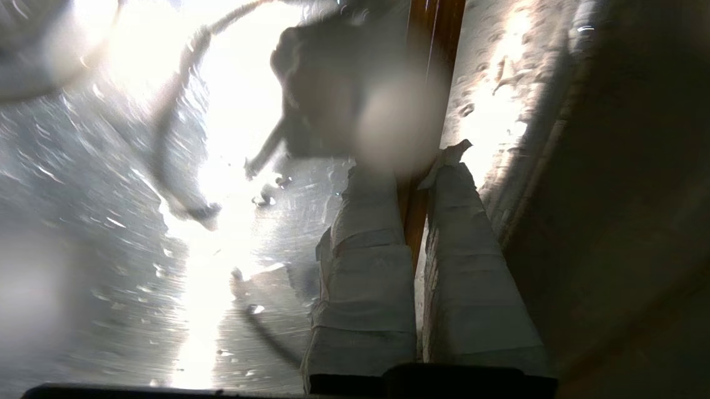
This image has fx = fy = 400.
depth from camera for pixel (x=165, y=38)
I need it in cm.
Around 17 centimeters.

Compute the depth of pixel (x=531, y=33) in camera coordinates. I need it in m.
Roughly 0.16 meters.

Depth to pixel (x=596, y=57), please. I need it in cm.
Maybe 16 centimeters.

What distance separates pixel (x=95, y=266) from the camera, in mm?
Approximately 211 millimeters.

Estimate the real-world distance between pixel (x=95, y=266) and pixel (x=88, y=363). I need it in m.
I get 0.07 meters.

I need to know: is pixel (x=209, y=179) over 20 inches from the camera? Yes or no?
no

